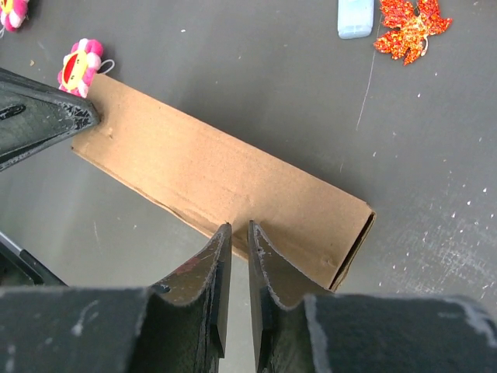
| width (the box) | 5 cm |
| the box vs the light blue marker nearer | the box |
